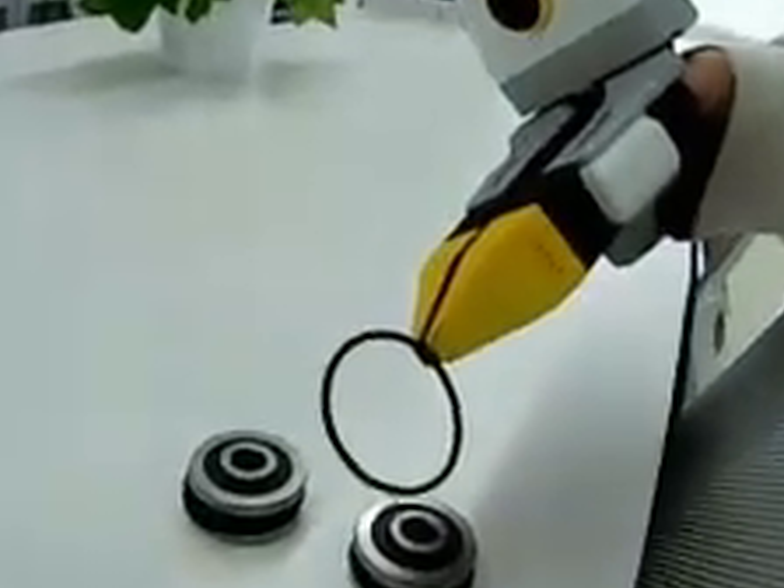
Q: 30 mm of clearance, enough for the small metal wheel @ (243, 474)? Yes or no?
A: no
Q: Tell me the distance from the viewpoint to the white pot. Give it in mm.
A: 848
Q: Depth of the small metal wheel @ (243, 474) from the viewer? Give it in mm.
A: 253
